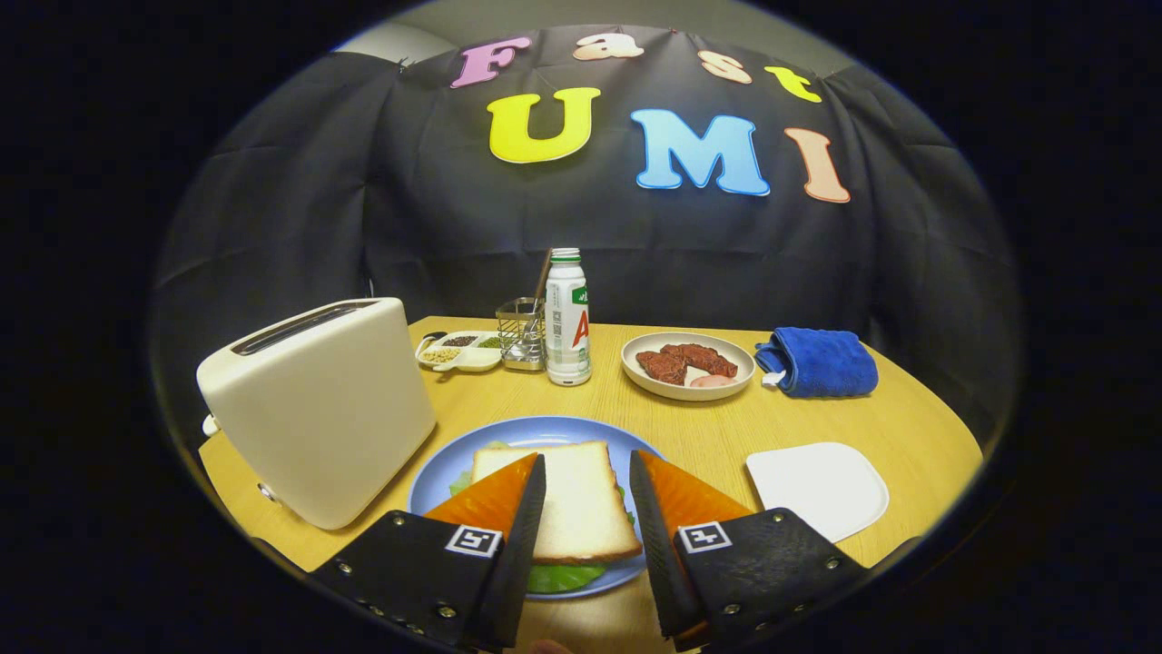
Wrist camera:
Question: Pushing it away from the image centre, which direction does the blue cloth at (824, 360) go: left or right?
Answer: Right

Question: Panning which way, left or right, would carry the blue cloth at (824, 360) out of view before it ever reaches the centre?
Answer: Left

